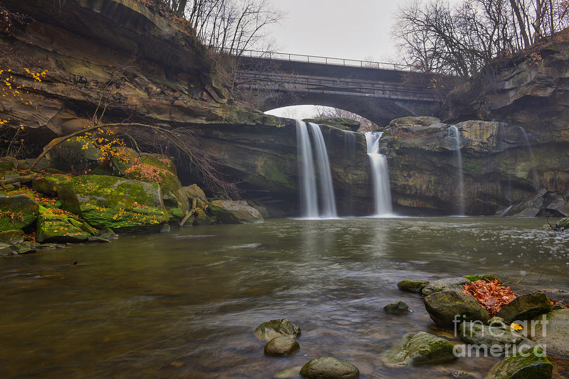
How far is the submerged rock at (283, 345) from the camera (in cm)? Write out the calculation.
Endpoints: (264, 347), (299, 347)
Real size: about 28.6 cm
Size in pixels = 299 - 264 = 35 px
Focal length: about 290 px
Distance = focal length * real size / size in pixels = 290 * 28.6 / 35 = 237.0 cm
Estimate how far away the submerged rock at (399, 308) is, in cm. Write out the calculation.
Endpoints: (383, 309), (409, 306)
Real size: about 29.2 cm
Size in pixels = sqrt((409 - 383)^2 + (309 - 306)^2) = 26 px
Distance = focal length * real size / size in pixels = 290 * 29.2 / 26 = 325.7 cm
